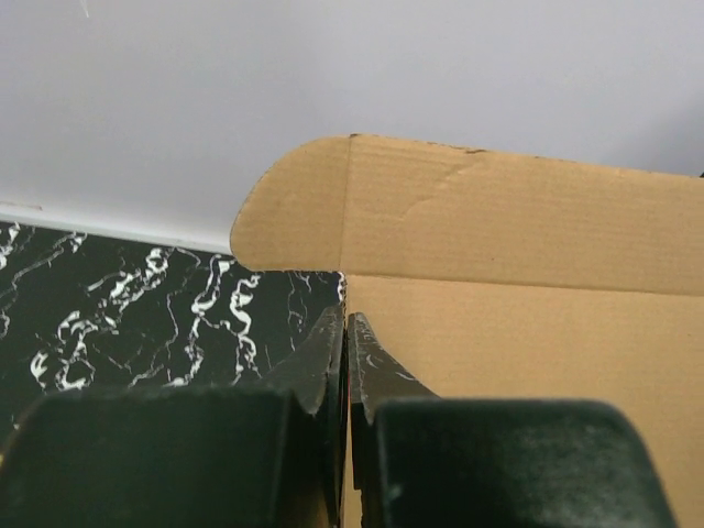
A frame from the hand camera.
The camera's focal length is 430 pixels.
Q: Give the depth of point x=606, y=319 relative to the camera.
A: 23.5 cm
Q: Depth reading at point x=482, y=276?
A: 21.2 cm
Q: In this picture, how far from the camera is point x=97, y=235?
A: 51.1 cm
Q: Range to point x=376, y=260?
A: 19.1 cm
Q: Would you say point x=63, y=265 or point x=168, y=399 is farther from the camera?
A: Point x=63, y=265
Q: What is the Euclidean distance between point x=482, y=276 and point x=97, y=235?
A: 47.9 cm
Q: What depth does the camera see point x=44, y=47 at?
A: 40.5 cm
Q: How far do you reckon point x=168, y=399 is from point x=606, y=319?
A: 25.3 cm
